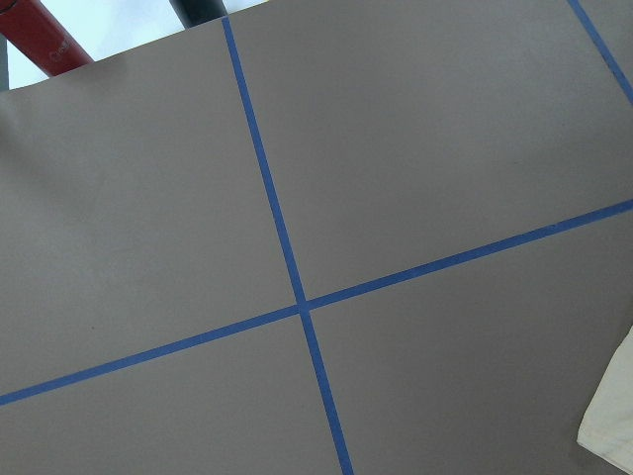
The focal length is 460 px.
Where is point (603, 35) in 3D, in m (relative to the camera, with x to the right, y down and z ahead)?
(0.323, -0.231, 0.514)

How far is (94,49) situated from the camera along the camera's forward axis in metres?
0.70

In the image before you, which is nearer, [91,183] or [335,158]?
[335,158]

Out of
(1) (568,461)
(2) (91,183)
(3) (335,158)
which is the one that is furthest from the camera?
(2) (91,183)

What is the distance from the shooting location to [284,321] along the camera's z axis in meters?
0.47

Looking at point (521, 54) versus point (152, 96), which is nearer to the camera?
point (521, 54)

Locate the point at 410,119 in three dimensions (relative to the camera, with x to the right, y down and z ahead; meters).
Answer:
(0.106, -0.136, 0.518)

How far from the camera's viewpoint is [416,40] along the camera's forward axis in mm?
547

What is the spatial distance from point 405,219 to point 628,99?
10.70 inches

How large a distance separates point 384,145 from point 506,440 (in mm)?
317

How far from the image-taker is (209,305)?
1.596 feet

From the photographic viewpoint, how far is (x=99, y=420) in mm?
467

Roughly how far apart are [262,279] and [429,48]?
13.07 inches

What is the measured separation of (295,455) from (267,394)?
6.2 centimetres

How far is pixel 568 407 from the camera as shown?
41.2 cm

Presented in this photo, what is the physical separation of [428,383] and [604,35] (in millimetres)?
434

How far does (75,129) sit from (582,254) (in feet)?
1.96

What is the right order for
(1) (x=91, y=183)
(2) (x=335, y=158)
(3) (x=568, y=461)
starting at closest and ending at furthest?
(3) (x=568, y=461)
(2) (x=335, y=158)
(1) (x=91, y=183)

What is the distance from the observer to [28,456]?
46.6 centimetres

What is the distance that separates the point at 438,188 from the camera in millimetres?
489

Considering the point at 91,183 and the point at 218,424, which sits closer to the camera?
the point at 218,424

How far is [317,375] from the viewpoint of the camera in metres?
0.45

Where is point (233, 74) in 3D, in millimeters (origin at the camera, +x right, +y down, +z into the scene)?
(-103, -205, 570)
